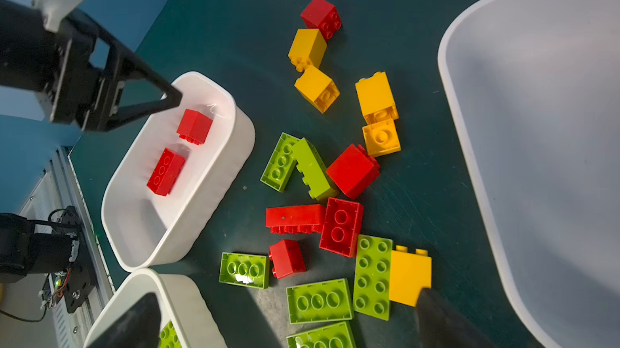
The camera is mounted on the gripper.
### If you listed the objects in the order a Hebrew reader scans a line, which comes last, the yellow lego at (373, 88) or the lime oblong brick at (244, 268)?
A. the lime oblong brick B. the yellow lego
A

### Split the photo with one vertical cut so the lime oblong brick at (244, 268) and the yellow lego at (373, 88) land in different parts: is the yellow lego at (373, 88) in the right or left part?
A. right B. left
A

